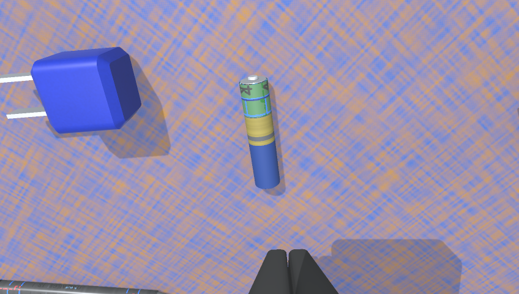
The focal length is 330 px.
**Lateral shift needed to align the end effector with the charger (cm)? Count left as positive.**
+6.4

**Move the end effector until it points at the battery — how far in each direction, sideways and vertical (cm)? Positive means left and down.**
+0.8, -3.5

**How much should the hand move up or down, in its own frame, to line up with the charger (cm)? Count down as positive.**
-5.3

**How far must you still advance to be level with the point at column 379, row 226 (cm)?**
4.0

**Is the closest approach of the TCP's axis to the point at column 475, row 131 within 4cm? Answer yes or no.**
no

**Is the pen still farther away than 2cm along the line the tool tip is pointing? Answer yes or no.**
yes

**How far off is the point at column 87, row 260 from the hand's fingertips (cm)?**
11.2

